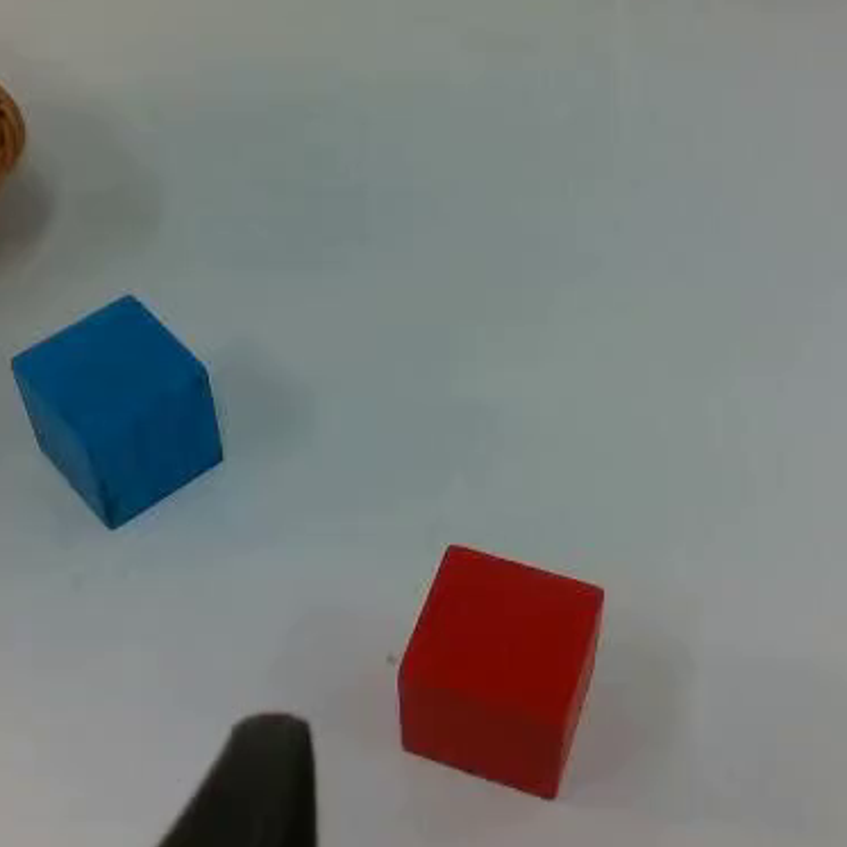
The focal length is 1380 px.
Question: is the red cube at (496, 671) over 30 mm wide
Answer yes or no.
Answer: Yes.

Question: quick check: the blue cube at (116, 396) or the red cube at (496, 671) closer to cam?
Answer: red cube

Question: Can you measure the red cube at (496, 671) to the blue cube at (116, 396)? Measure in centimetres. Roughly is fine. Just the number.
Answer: 16

